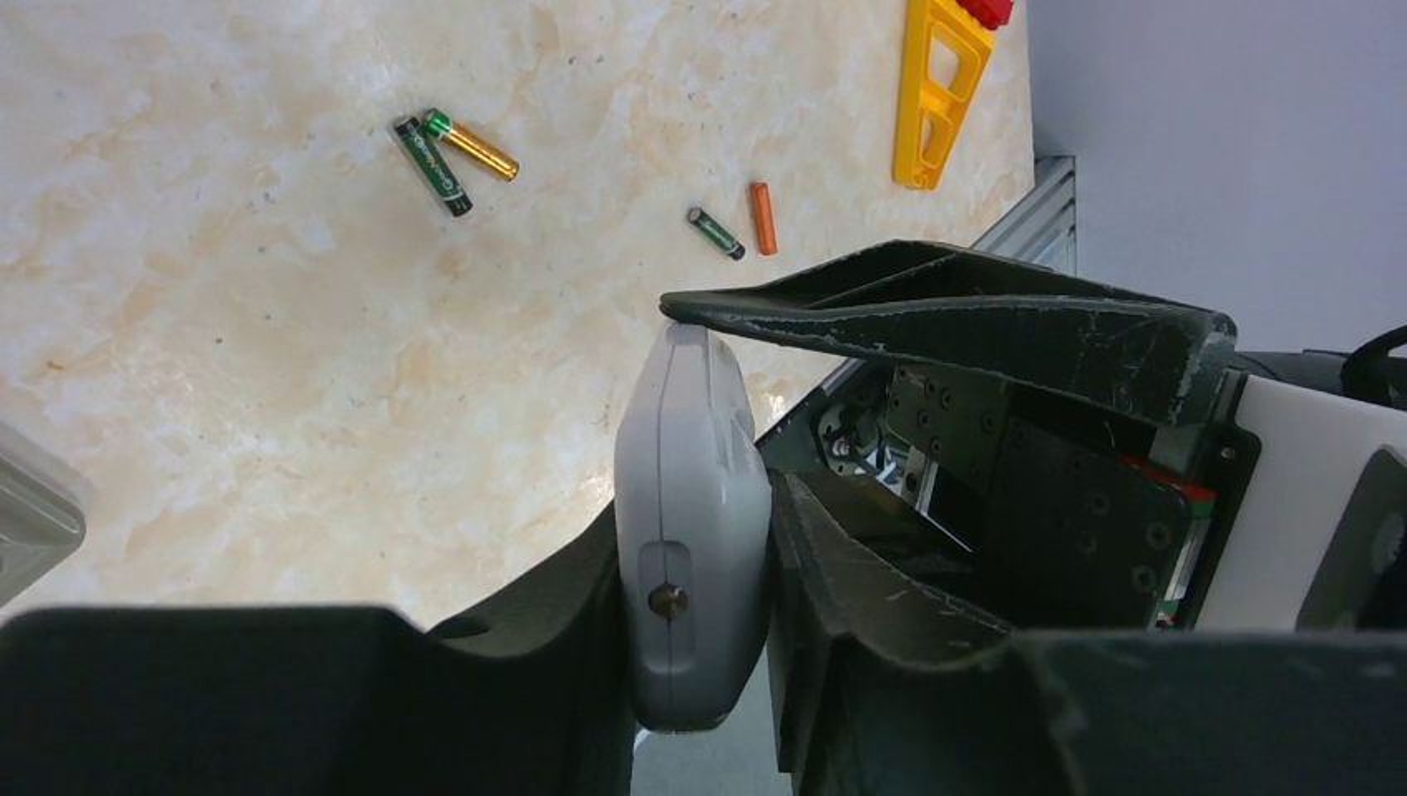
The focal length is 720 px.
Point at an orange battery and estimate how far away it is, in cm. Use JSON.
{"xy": [759, 191], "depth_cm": 42.5}
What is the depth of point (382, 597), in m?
0.339
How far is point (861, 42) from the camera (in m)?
0.460
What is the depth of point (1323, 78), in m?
0.519
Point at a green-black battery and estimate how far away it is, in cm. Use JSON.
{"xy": [412, 136], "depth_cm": 28.8}
